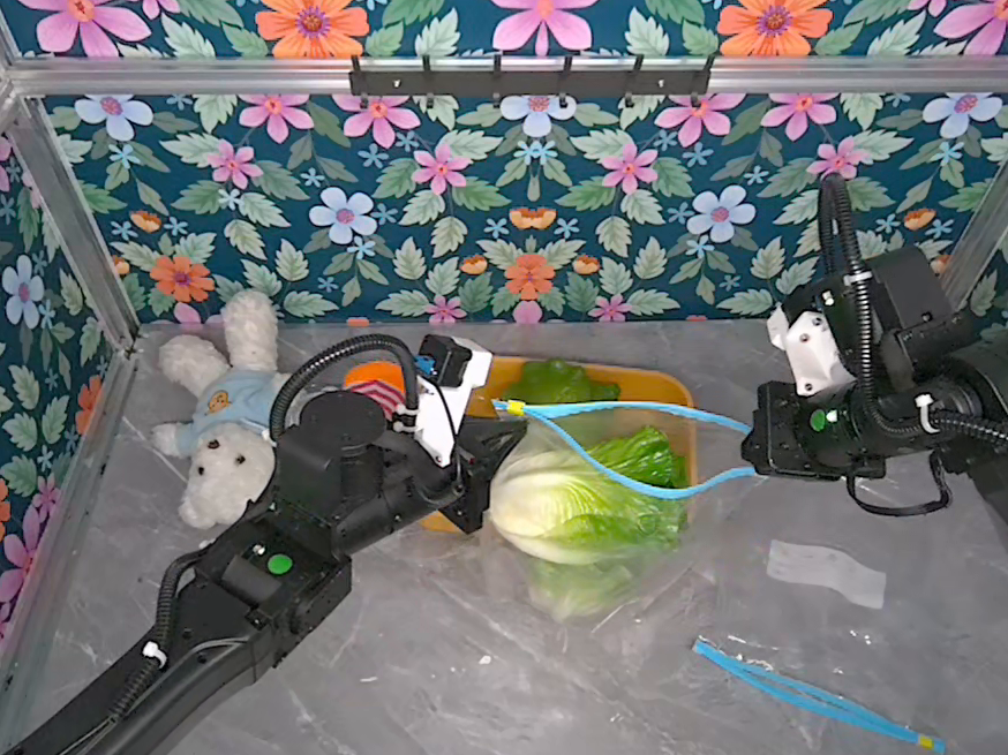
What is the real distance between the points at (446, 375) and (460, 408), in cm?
3.5
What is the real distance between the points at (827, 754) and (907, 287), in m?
0.55
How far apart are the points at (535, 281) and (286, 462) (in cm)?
72.8
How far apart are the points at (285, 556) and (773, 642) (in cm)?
60.1
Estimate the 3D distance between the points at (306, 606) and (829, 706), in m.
0.61
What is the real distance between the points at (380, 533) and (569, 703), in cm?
38.9
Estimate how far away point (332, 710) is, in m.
0.89
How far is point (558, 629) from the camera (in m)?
0.94
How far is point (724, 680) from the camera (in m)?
0.90
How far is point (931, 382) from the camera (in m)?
0.47
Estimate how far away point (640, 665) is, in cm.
91.3
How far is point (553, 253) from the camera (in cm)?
116.3
